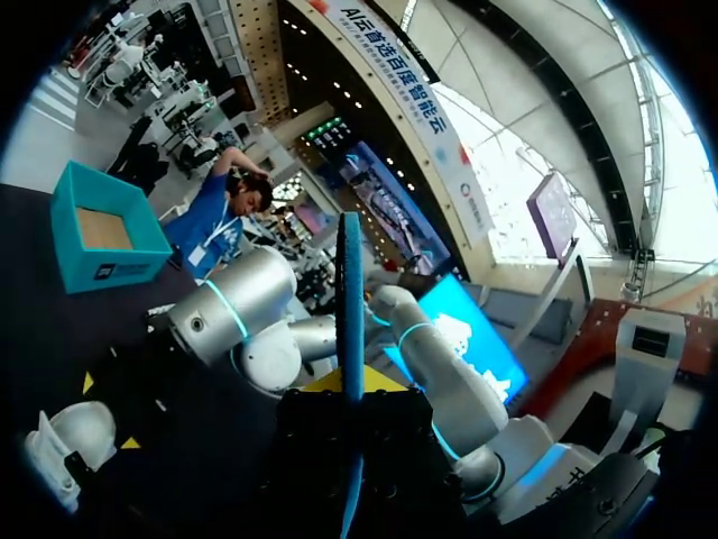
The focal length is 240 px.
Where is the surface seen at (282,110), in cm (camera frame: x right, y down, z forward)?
(-276.4, -605.5, 691.3)

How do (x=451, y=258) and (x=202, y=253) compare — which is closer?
(x=202, y=253)

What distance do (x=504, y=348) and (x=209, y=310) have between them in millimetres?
1670

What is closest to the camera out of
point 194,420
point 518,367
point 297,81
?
point 194,420

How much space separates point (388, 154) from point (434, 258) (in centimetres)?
385.3

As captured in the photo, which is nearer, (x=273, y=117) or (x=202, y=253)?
(x=202, y=253)

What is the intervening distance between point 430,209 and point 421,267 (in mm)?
1975

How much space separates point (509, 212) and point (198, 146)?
28.083 ft

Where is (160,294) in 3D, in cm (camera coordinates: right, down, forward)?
(-63.4, 6.4, 57.2)

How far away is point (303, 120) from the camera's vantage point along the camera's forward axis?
277.03 inches

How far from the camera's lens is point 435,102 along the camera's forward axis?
578.4cm

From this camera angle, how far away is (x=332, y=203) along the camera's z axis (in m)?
7.705

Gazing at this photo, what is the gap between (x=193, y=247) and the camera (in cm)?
108.2

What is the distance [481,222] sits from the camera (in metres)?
7.067

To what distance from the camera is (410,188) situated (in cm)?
747.7

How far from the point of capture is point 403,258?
779.7cm

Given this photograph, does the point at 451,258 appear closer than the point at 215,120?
No

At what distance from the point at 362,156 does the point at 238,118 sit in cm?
444.0

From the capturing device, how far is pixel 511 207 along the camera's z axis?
5.962m

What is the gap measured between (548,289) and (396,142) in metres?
6.548

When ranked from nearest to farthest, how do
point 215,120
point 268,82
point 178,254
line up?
point 178,254
point 215,120
point 268,82

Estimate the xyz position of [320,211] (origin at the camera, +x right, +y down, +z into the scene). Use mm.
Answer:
(-1204, -2067, 7520)

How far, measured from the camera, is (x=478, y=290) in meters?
3.764
